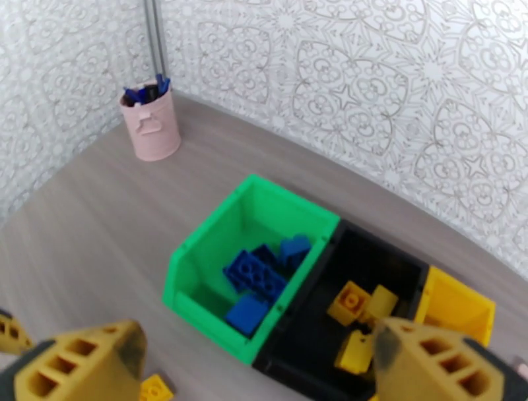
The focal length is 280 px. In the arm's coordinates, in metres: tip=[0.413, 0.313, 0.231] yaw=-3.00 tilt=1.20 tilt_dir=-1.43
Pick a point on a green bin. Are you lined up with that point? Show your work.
Green bin: at (204, 244)
Going straight down, the gripper lands at: (264, 380)
Error right in the picture ≈ -0.064 m
Error up in the picture ≈ 0.138 m
Picture right, in the arm's axes = (cos(yaw), sin(yaw)) = (cos(-3.00), sin(-3.00)) = (-0.990, -0.141)
Picture up, in the arm's axes = (-sin(yaw), cos(yaw)) = (0.141, -0.990)
Move = error right × picture right + error up × picture up = -0.064 × (-0.990, -0.141) + 0.138 × (0.141, -0.990) = (0.083, -0.128) m
Goal = tip + move = (0.413, 0.313) + (0.083, -0.128) = (0.496, 0.185) m
Length of the move = √(0.083² + (-0.128)²) = 0.153 m
Lined up (within 0.02 m)? 0.153 ≥ 0.02, so no
